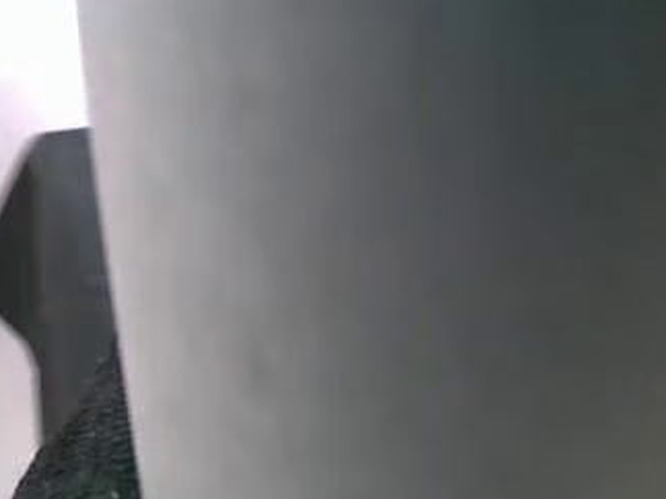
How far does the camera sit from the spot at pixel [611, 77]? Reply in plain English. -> Measured from the camera, the spot at pixel [611, 77] is 0.042 meters away.
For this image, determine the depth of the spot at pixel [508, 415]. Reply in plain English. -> From the viewpoint of this photo, the spot at pixel [508, 415] is 0.051 meters away.
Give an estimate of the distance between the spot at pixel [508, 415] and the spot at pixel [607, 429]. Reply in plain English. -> From the spot at pixel [508, 415] to the spot at pixel [607, 429] it is 0.006 meters.
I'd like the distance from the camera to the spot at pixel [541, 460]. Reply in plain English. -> The distance between the lens and the spot at pixel [541, 460] is 0.052 meters.
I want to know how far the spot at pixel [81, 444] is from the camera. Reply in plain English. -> In this image, the depth of the spot at pixel [81, 444] is roughly 0.067 meters.
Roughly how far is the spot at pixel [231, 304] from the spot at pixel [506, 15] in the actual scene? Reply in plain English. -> The vector from the spot at pixel [231, 304] to the spot at pixel [506, 15] has a length of 0.025 meters.
